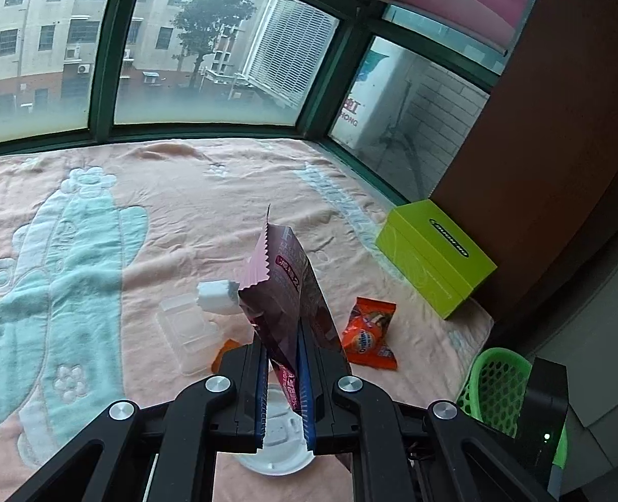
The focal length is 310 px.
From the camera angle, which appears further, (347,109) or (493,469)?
(347,109)

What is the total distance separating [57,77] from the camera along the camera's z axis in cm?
37.3

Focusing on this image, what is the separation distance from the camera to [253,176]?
625 millimetres

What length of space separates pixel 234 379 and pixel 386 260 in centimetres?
52.6

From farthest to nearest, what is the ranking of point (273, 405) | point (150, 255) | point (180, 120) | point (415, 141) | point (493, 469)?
point (415, 141), point (180, 120), point (150, 255), point (273, 405), point (493, 469)

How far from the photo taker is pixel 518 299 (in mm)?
539

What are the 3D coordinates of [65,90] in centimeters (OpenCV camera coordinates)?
(-46.5, -31.6, 40.3)

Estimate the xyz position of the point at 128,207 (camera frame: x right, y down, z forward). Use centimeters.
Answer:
(-27.4, -6.6, 41.4)

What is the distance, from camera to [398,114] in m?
1.141

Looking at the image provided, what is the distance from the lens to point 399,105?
1.102m

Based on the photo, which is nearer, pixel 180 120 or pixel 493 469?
pixel 493 469

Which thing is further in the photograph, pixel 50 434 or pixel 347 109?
pixel 347 109

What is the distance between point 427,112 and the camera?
4.012 ft

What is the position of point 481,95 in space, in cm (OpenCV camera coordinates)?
(74.5, -64.4, 104.0)

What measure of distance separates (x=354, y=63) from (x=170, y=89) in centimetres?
54.9

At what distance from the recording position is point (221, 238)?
44.7 cm

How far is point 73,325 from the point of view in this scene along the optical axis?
25.0 centimetres

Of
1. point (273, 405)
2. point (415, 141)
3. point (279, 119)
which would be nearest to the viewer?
point (273, 405)

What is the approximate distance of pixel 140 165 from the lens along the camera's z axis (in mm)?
501

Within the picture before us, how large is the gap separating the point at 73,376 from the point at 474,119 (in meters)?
1.446

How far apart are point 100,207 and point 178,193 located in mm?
139

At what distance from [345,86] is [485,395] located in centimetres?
90.3

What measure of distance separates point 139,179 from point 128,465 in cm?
52.1
